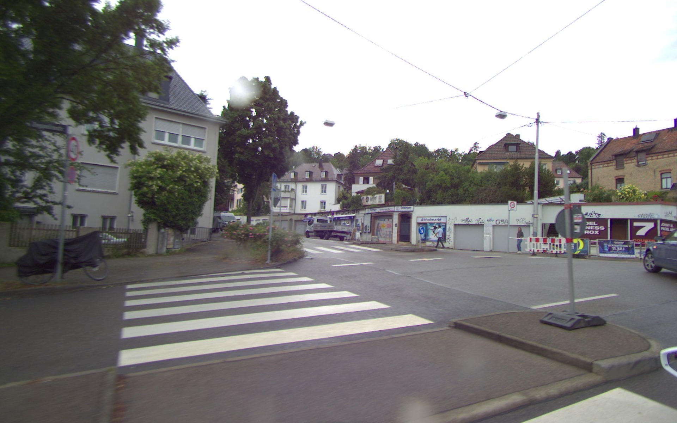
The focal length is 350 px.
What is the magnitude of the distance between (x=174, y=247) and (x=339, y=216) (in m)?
24.5

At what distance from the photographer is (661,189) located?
4089 centimetres

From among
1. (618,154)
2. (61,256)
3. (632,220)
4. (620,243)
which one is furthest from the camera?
(618,154)

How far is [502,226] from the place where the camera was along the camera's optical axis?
2643 centimetres

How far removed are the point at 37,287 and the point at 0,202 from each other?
8092mm

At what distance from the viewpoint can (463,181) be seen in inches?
1330

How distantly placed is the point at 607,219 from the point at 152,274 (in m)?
28.3

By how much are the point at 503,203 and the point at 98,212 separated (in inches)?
1064

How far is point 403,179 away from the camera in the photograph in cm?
3884

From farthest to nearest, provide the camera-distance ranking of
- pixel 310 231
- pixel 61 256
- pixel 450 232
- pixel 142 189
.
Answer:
pixel 310 231 > pixel 450 232 > pixel 142 189 > pixel 61 256

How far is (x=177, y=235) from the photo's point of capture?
17.3 meters

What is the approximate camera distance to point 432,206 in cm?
2992

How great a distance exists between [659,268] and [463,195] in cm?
2362

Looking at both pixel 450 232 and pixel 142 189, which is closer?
pixel 142 189

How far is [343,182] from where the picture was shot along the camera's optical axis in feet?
201

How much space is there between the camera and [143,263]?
38.9ft

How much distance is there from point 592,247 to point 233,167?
30.6 m

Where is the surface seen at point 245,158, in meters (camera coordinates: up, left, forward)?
(4.31, 7.73, 28.03)

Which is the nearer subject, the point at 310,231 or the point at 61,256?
the point at 61,256

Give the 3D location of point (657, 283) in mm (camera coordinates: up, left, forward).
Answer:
(-1576, -7417, 8150)

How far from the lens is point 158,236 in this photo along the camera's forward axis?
15.9m

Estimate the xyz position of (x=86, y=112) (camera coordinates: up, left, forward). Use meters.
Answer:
(3.16, 8.27, 11.27)
